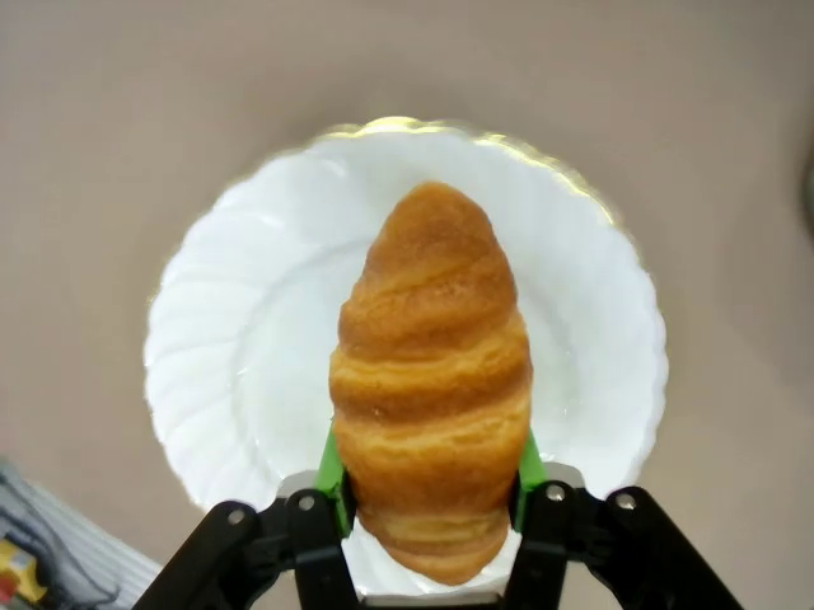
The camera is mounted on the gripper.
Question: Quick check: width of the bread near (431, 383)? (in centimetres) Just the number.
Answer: 5.0

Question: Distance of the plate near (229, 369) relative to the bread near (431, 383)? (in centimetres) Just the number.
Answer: 10.9

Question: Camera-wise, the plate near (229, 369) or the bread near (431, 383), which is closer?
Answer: bread

